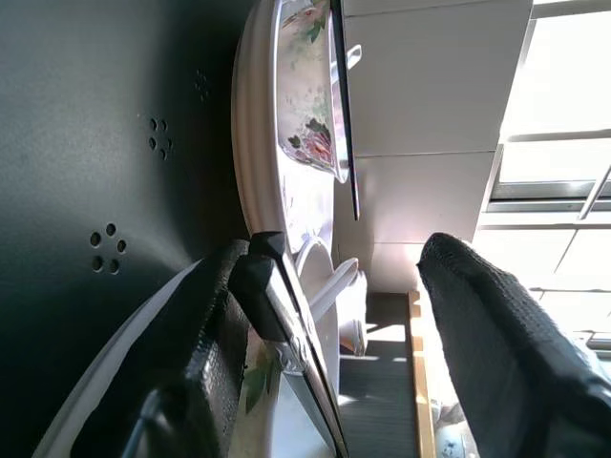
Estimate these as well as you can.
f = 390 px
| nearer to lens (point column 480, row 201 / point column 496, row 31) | point column 496, row 31 |
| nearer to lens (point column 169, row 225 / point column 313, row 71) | point column 169, row 225 |
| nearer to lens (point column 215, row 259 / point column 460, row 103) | point column 215, row 259 |
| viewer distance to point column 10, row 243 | 88 mm |
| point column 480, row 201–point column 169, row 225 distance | 592 mm |
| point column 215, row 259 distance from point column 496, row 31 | 473 mm |
